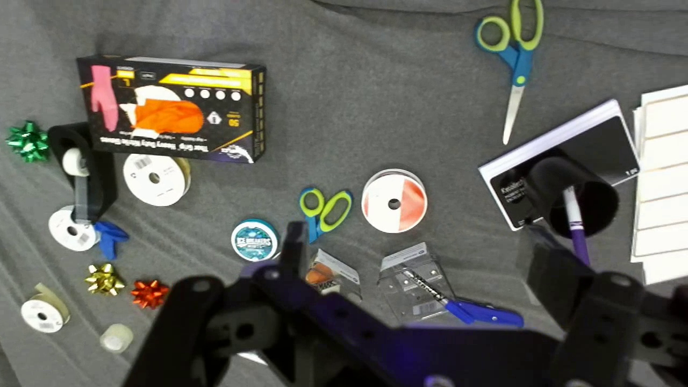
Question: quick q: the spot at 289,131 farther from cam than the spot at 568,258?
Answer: yes

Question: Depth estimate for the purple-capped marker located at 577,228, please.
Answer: 0.503 metres

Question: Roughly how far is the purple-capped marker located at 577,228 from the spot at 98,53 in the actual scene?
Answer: 0.729 metres

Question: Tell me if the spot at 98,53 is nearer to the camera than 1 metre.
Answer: yes

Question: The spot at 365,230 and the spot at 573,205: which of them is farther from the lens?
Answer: the spot at 365,230

